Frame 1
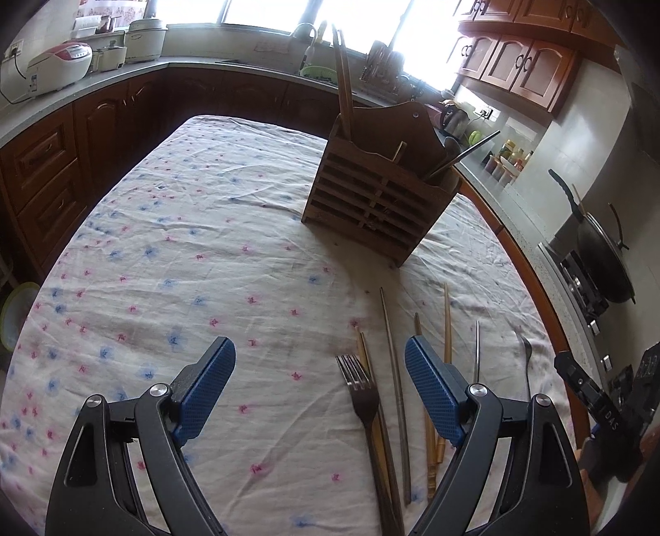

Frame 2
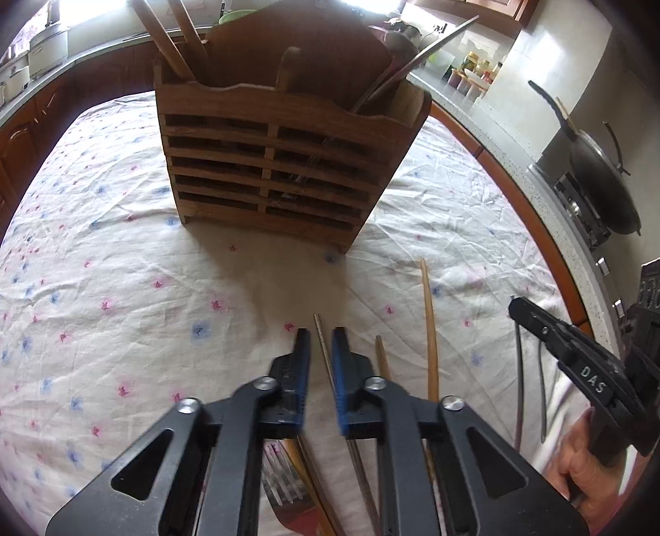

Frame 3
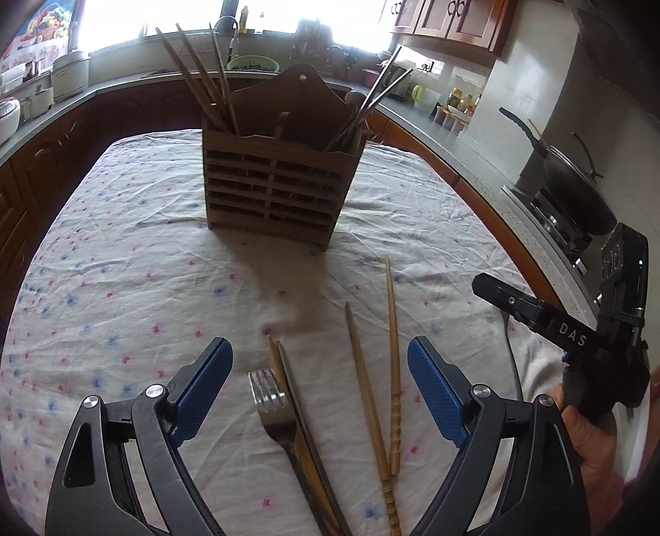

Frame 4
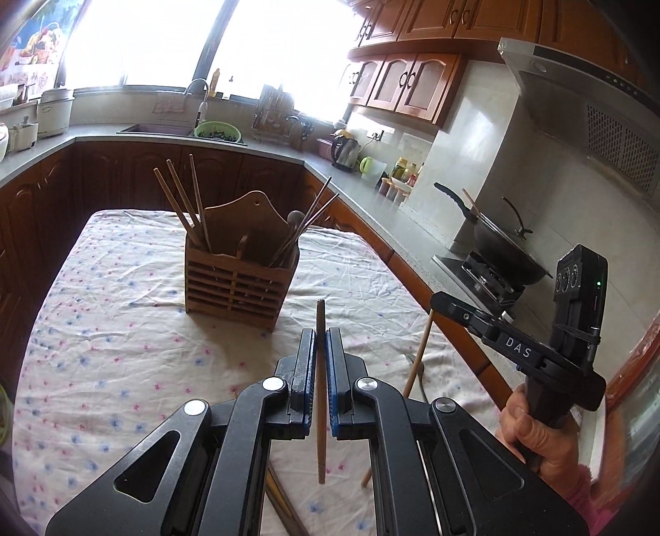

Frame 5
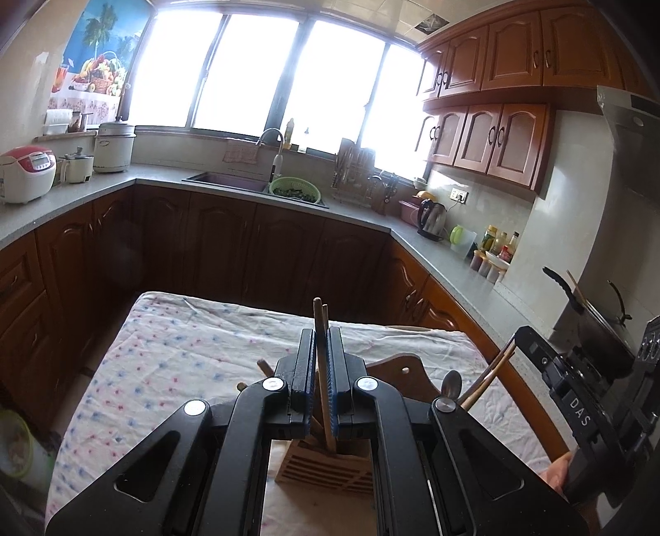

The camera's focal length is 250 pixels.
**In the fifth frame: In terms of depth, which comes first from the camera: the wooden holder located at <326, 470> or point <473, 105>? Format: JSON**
{"value": "wooden holder located at <326, 470>"}

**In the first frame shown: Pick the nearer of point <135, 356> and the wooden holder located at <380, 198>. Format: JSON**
{"value": "point <135, 356>"}

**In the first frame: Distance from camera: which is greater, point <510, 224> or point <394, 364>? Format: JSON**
{"value": "point <510, 224>"}

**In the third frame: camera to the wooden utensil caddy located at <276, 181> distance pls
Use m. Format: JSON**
{"value_m": 0.228}

